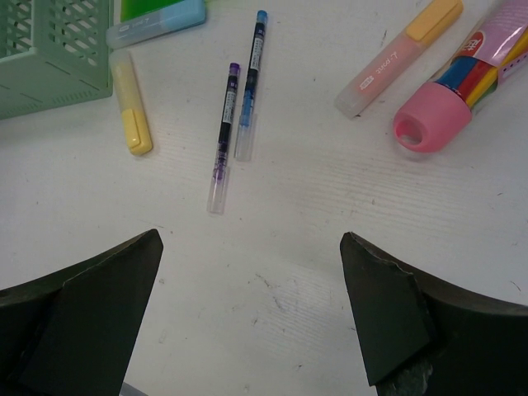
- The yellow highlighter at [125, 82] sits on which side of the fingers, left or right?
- left
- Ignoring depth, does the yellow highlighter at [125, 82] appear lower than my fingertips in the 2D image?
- no
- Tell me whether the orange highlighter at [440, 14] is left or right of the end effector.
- right
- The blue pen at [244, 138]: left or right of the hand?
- left
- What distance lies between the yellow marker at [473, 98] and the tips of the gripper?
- approx. 18.1 centimeters
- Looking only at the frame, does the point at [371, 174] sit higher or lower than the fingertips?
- higher
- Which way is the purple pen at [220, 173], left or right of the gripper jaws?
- left
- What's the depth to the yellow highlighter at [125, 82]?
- approx. 33.3 centimeters
